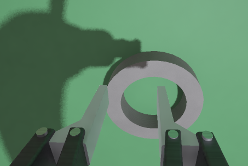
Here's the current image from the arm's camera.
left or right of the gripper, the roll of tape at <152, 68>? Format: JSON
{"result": "right"}
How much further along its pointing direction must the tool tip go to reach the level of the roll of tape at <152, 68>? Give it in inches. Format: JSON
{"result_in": 2.5}
